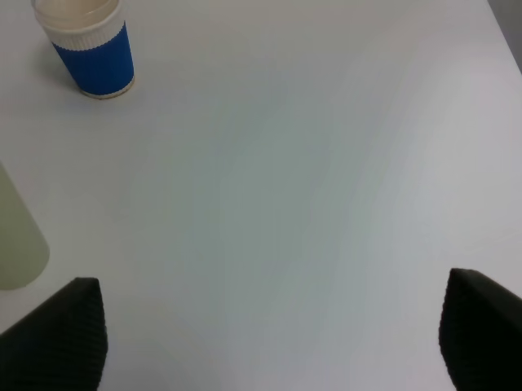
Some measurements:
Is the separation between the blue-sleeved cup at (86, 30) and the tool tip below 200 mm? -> no
